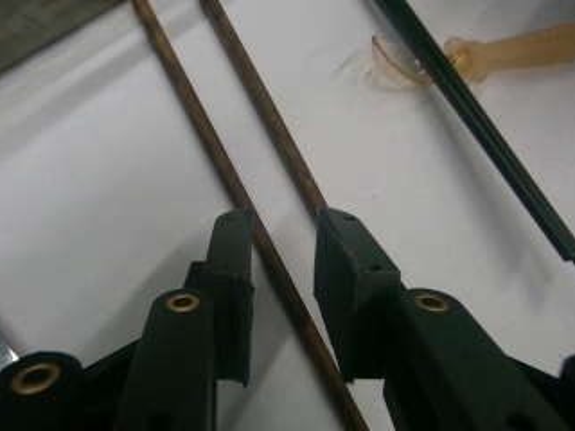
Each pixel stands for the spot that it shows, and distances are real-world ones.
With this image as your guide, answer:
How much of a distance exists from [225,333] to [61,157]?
9.2 centimetres

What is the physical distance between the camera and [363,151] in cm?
15.3

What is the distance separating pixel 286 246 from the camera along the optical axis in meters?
0.127

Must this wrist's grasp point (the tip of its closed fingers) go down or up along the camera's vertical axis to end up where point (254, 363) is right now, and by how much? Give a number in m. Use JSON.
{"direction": "down", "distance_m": 0.035}

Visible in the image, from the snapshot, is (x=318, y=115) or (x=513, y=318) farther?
(x=318, y=115)

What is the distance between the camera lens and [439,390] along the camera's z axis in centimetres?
5.4

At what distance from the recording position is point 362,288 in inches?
2.88

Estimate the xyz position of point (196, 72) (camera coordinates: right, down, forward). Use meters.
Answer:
(-0.037, -0.058, 0.154)

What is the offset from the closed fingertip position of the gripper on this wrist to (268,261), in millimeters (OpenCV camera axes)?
(-5, 8, 10)

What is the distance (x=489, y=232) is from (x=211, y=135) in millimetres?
106

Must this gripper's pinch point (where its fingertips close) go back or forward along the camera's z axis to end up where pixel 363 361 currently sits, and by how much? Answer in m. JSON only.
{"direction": "back", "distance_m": 0.036}

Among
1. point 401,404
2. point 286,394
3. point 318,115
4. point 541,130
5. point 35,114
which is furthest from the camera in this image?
point 541,130

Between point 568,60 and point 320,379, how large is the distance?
0.197m

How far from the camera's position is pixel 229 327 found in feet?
0.241

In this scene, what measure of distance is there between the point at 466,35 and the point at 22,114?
0.206m

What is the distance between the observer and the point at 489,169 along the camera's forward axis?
163mm

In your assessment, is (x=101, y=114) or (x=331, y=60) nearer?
(x=101, y=114)

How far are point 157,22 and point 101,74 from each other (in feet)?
0.117

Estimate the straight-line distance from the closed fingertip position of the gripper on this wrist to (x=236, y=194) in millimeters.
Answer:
28

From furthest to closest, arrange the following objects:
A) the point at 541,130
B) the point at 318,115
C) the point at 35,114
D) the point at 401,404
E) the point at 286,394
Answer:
1. the point at 541,130
2. the point at 318,115
3. the point at 35,114
4. the point at 286,394
5. the point at 401,404

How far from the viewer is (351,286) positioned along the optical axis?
0.075 m

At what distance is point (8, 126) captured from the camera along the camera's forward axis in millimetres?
125

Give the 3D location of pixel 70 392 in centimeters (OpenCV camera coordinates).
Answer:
(-3.0, 2.5, 5.1)

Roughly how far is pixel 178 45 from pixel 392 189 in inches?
4.14

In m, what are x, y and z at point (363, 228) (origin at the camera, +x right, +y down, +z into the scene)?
(0.017, 0.003, 0.089)

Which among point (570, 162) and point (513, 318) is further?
point (570, 162)

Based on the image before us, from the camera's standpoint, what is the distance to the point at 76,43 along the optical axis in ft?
0.486
